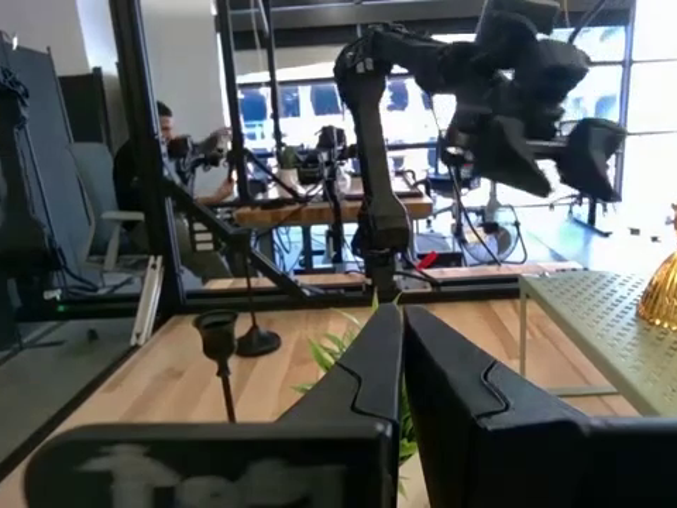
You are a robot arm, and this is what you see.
depth from camera for the surface at (284, 215)
I need it in cm. Use a full sentence. -> Seen from the camera, the surface at (284, 215) lies at a depth of 177 cm.
depth from camera for the surface at (648, 50)
I need it in cm. Use a full sentence. -> Seen from the camera, the surface at (648, 50) lies at a depth of 383 cm.
depth from camera for the surface at (364, 313)
I need it in cm. Use a full sentence. -> Seen from the camera, the surface at (364, 313) lies at a depth of 75 cm.
depth from camera for the surface at (378, 291)
I need it in cm. Use a full sentence. -> Seen from the camera, the surface at (378, 291) lies at a depth of 77 cm.
depth from camera for the surface at (7, 38)
I need it in cm. Use a full sentence. -> Seen from the camera, the surface at (7, 38) lies at a depth of 271 cm.
depth from camera for the surface at (40, 43)
I need it in cm. Use a full sentence. -> Seen from the camera, the surface at (40, 43) lies at a depth of 305 cm.
How far is the surface at (516, 43) from where the picture was taken? I need it in cm. Use a full sentence. -> The surface at (516, 43) has a depth from the camera of 42 cm.
Please give distance of the surface at (648, 50) from the surface at (7, 38). I need it in cm. Use a full sentence. -> A straight line from the surface at (648, 50) to the surface at (7, 38) would be 474 cm long.
